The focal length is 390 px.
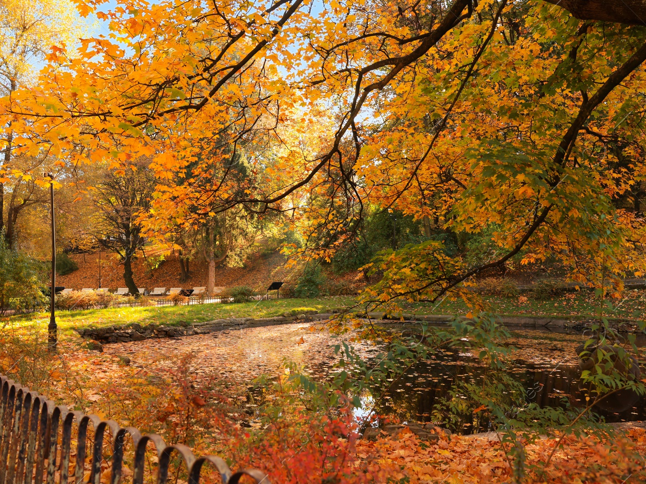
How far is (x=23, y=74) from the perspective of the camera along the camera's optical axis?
17975mm

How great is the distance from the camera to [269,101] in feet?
17.1

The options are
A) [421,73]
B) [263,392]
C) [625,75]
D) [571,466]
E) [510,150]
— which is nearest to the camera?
[571,466]

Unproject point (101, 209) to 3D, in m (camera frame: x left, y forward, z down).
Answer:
(13.06, 22.57, -1.90)

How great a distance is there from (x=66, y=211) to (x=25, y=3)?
9.78 m

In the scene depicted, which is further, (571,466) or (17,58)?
(17,58)

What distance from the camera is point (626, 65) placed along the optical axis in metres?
4.04

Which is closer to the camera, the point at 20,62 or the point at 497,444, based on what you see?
the point at 497,444

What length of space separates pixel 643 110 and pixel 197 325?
47.0 feet

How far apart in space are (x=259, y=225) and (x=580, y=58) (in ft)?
68.0

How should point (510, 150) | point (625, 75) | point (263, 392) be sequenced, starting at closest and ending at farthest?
1. point (510, 150)
2. point (625, 75)
3. point (263, 392)

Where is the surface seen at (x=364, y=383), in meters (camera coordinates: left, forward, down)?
(-0.35, 3.30, 1.21)

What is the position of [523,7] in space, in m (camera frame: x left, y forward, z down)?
(-5.09, 9.88, -5.95)

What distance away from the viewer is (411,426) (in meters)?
5.67

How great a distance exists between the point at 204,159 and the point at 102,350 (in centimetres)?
777

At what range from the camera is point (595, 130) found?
6.62 m

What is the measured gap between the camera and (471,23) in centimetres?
505

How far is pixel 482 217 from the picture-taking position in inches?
200

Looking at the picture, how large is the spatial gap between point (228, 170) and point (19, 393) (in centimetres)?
346

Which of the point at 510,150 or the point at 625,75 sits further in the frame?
the point at 625,75

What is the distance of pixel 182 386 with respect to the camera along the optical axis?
11.2 ft

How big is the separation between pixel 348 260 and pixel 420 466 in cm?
2208

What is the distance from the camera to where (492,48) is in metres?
4.60
